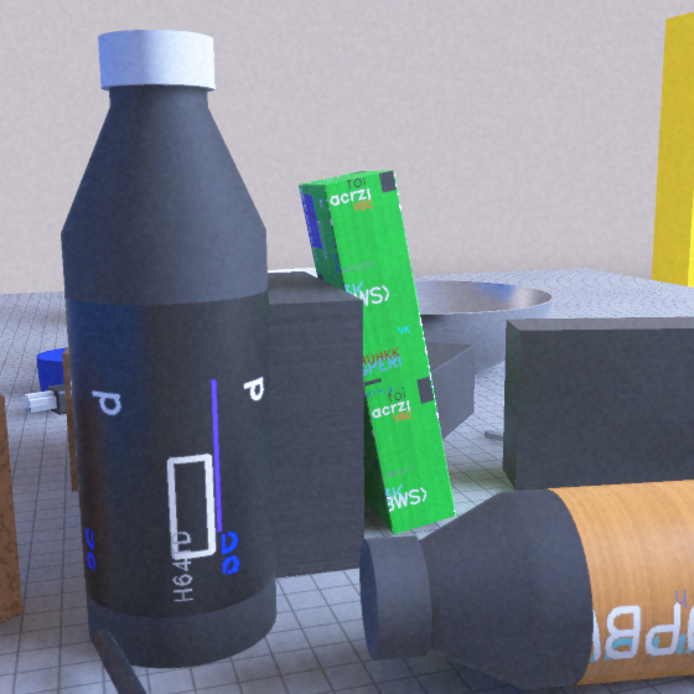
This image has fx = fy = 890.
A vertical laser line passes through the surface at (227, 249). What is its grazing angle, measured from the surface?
0 deg
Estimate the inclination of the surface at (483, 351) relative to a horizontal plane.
49 deg
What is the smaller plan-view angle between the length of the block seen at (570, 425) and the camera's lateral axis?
1 deg
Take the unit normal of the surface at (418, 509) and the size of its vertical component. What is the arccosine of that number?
90 deg
